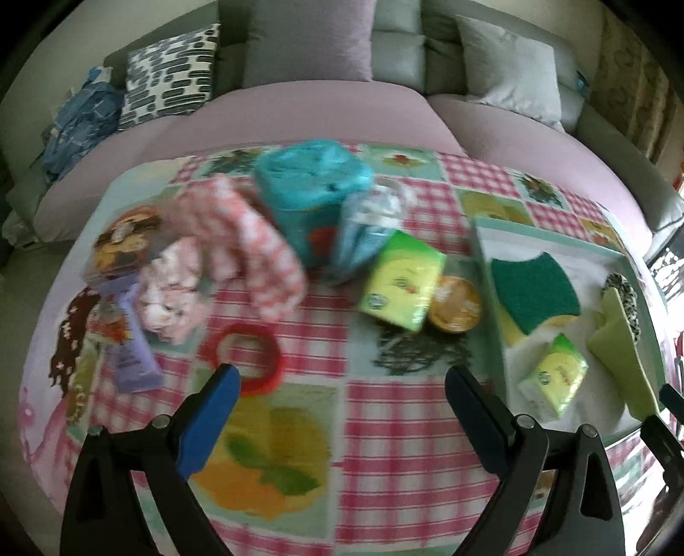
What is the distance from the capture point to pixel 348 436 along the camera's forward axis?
0.159 m

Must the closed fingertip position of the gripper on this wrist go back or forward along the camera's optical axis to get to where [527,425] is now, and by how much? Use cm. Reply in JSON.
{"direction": "back", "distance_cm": 7.0}

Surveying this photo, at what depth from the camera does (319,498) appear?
0.444 ft

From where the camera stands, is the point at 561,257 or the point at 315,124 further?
the point at 315,124

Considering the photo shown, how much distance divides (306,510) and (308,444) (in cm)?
5.0

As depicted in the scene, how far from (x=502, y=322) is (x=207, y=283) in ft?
0.846

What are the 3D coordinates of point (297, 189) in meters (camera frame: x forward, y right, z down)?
(0.161, -0.028, -0.069)

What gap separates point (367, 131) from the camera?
1.297 ft

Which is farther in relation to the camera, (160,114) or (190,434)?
(160,114)

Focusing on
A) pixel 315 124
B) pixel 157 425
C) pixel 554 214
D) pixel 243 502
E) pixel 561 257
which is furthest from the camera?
pixel 315 124

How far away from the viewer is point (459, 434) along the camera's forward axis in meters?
0.155

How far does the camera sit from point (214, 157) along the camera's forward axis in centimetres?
35.0

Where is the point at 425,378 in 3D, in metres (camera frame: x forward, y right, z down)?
(0.179, 0.062, 0.062)

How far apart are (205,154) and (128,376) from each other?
1.284ft

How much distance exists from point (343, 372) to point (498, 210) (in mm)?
275

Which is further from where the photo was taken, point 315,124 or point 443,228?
point 315,124

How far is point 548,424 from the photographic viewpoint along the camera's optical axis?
144mm

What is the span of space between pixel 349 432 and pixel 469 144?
0.568 m

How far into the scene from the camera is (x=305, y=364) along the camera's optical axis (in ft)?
0.611

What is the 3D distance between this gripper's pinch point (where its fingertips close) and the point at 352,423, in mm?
63

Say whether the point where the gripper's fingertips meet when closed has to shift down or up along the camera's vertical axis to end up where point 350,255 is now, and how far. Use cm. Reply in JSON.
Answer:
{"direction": "up", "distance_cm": 6.1}

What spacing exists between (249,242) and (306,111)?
0.446 meters

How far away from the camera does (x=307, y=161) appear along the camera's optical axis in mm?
176

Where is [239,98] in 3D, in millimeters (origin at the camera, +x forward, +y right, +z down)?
(554, -288, -558)

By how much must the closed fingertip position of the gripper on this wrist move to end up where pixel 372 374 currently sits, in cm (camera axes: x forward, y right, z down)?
(5.1, 2.3, 2.3)

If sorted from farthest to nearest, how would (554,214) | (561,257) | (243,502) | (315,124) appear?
(315,124), (554,214), (561,257), (243,502)

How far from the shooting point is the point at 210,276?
0.723ft
